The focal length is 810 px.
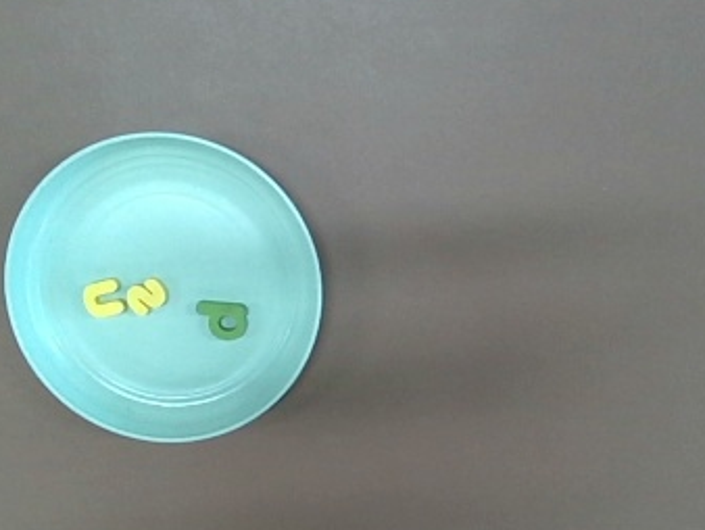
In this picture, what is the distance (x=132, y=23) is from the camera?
1.640 feet

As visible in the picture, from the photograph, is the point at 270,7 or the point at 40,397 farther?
the point at 40,397

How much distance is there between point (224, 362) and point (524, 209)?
0.22 metres

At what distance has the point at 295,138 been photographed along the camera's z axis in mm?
514

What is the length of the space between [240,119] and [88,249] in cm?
12.8

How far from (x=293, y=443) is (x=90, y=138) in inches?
9.45

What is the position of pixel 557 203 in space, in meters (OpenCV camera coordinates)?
(0.131, -0.038, 0.525)

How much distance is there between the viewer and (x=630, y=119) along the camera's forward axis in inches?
20.39

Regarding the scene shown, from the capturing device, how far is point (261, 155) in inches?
20.29

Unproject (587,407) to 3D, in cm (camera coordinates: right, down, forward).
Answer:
(16.0, 9.8, 54.9)

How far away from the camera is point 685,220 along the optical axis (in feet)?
1.74

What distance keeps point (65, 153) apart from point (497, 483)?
363 millimetres

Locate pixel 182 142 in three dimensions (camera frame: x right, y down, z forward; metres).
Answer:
(-0.103, -0.073, 0.493)

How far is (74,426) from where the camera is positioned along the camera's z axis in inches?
21.37

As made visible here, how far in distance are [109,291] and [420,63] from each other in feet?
0.80

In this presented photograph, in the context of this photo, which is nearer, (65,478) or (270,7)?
(270,7)

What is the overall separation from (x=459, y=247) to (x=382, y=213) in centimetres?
5.5

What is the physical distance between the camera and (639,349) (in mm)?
543

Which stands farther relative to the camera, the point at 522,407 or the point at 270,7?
the point at 522,407

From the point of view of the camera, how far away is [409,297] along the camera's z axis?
0.53m

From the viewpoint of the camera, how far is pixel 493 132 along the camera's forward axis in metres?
0.52
